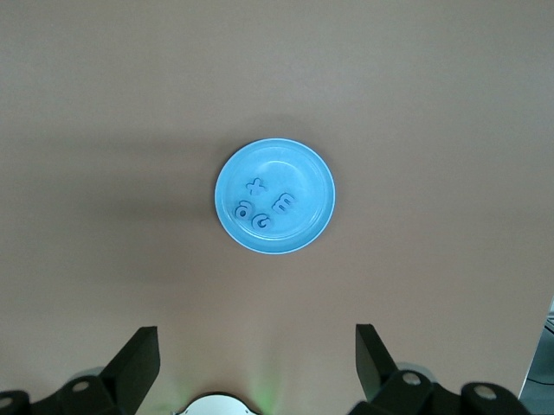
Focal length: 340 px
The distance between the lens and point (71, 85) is 20 inches.
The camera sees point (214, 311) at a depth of 25 inches.
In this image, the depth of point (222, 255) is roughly 24 inches.
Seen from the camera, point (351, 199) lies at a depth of 23 inches.
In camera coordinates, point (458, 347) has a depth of 27 inches.
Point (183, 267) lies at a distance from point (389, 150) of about 16 inches.
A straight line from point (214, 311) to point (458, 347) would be 20 inches long.
